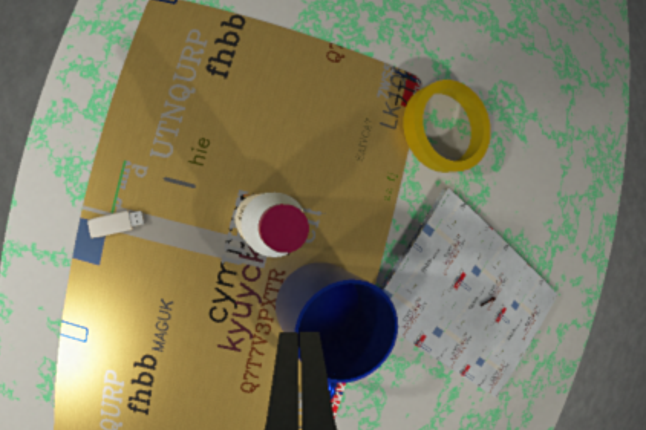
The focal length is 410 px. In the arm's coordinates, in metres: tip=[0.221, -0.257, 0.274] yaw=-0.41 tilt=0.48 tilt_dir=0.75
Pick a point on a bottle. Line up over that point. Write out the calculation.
Bottle: pixel (274, 224)
Spot straight below the gripper: (244, 255)
Error right in the picture ~ 0.009 m
Error up in the picture ~ 0.037 m
Picture right, in the arm's axes = (cos(yaw), sin(yaw)) = (cos(-0.41), sin(-0.41)) = (0.917, -0.399)
Picture up, in the arm's axes = (-sin(yaw), cos(yaw)) = (0.399, 0.917)
Move = error right * picture right + error up * picture up = 0.009 * (0.917, -0.399) + 0.037 * (0.399, 0.917) = (0.023, 0.030) m
New position = tip + move = (0.221, -0.257) + (0.023, 0.030) = (0.244, -0.227) m
Length of the move = sqrt(0.023**2 + 0.030**2) = 0.038 m
Lined up before the move (within 0.02 m)? 0.038 >= 0.02, so no
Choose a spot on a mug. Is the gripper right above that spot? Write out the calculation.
Mug: pixel (339, 319)
Spot straight below the gripper: (244, 255)
Error right in the picture ~ 0.091 m
Error up in the picture ~ -0.067 m
Picture right, in the arm's axes = (cos(yaw), sin(yaw)) = (cos(-0.41), sin(-0.41)) = (0.917, -0.399)
Picture up, in the arm's axes = (-sin(yaw), cos(yaw)) = (0.399, 0.917)
Move = error right * picture right + error up * picture up = 0.091 * (0.917, -0.399) + (-0.067) * (0.399, 0.917) = (0.057, -0.098) m
New position = tip + move = (0.221, -0.257) + (0.057, -0.098) = (0.278, -0.355) m
Length of the move = sqrt(0.057**2 + (-0.098)**2) = 0.113 m
Lined up (within 0.02 m)? 0.113 >= 0.02, so no
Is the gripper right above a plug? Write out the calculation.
Plug: pixel (115, 224)
Spot straight below the gripper: (244, 255)
Error right in the picture ~ -0.117 m
Error up in the picture ~ 0.033 m
Picture right, in the arm's axes = (cos(yaw), sin(yaw)) = (cos(-0.41), sin(-0.41)) = (0.917, -0.399)
Picture up, in the arm's axes = (-sin(yaw), cos(yaw)) = (0.399, 0.917)
Move = error right * picture right + error up * picture up = -0.117 * (0.917, -0.399) + 0.033 * (0.399, 0.917) = (-0.094, 0.077) m
New position = tip + move = (0.221, -0.257) + (-0.094, 0.077) = (0.127, -0.180) m
Length of the move = sqrt((-0.094)**2 + 0.077**2) = 0.122 m
Lined up (within 0.02 m)? 0.122 >= 0.02, so no
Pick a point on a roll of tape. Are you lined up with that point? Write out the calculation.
Roll of tape: pixel (475, 120)
Spot straight below the gripper: (244, 255)
Error right in the picture ~ 0.248 m
Error up in the picture ~ 0.136 m
Picture right, in the arm's axes = (cos(yaw), sin(yaw)) = (cos(-0.41), sin(-0.41)) = (0.917, -0.399)
Picture up, in the arm's axes = (-sin(yaw), cos(yaw)) = (0.399, 0.917)
Move = error right * picture right + error up * picture up = 0.248 * (0.917, -0.399) + 0.136 * (0.399, 0.917) = (0.282, 0.026) m
New position = tip + move = (0.221, -0.257) + (0.282, 0.026) = (0.503, -0.231) m
Length of the move = sqrt(0.282**2 + 0.026**2) = 0.283 m
Lined up (within 0.02 m)? 0.283 >= 0.02, so no
